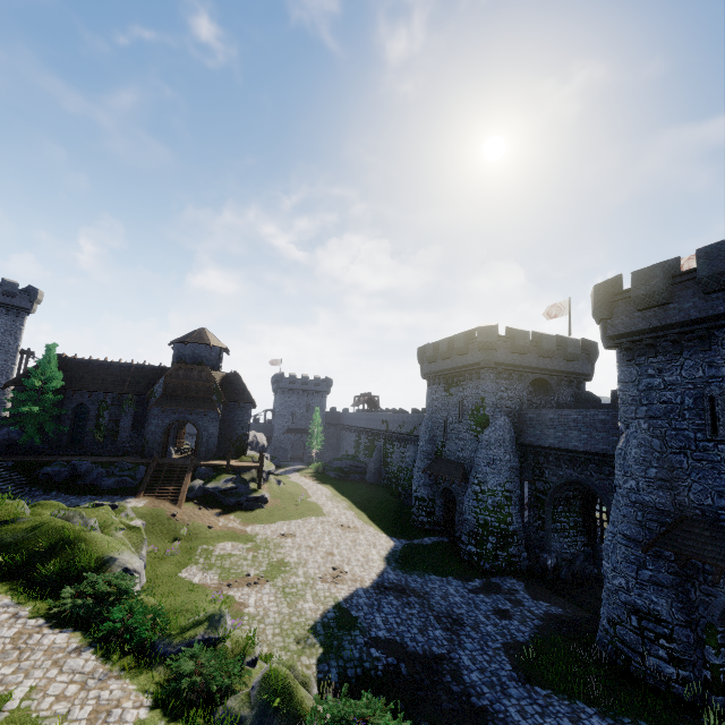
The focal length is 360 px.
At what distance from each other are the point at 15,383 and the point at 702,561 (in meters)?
48.8

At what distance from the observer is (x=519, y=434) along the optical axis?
27.5 metres

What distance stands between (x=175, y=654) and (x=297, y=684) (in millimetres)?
3875

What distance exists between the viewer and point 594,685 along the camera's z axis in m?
12.8

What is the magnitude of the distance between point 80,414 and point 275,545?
24843 millimetres

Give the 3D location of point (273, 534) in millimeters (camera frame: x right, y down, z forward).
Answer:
(-6689, 12909, 27266)

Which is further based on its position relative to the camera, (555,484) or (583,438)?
(555,484)

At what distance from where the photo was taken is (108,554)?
45.8ft

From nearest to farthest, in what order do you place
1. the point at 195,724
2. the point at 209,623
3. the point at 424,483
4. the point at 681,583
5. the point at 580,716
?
the point at 195,724 < the point at 209,623 < the point at 580,716 < the point at 681,583 < the point at 424,483

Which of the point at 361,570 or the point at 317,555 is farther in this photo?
the point at 317,555

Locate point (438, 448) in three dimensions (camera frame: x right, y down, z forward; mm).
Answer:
(6987, 7815, 33125)

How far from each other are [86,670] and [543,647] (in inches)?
669

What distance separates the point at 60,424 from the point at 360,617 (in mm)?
33982

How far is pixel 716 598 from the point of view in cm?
1338

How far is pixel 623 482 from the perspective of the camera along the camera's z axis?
16500 mm

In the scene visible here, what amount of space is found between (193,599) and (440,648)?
11218mm

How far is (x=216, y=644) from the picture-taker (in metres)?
11.0

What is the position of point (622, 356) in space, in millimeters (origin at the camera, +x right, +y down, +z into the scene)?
(12752, -306, 17781)

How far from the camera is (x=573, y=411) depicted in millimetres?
23281

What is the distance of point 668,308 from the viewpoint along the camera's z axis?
613 inches

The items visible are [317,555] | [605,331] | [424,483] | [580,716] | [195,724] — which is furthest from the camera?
[424,483]

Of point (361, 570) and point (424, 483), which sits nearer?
point (361, 570)

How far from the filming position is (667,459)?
15.4 m
